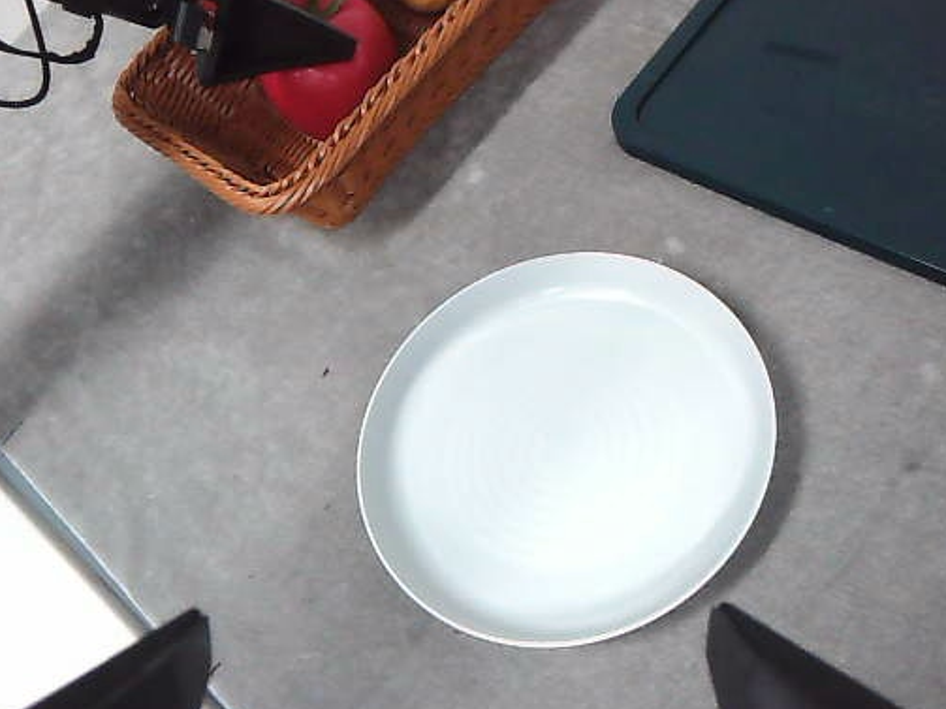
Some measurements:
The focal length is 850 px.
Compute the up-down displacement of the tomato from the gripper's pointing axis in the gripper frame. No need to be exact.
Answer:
up 79 mm
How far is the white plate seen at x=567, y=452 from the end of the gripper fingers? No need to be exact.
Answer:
262 mm
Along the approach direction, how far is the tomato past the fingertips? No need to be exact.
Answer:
400 mm
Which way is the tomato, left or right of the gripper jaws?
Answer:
left
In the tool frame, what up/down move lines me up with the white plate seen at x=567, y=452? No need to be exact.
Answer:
down 75 mm
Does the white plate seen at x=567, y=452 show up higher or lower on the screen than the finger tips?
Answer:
higher
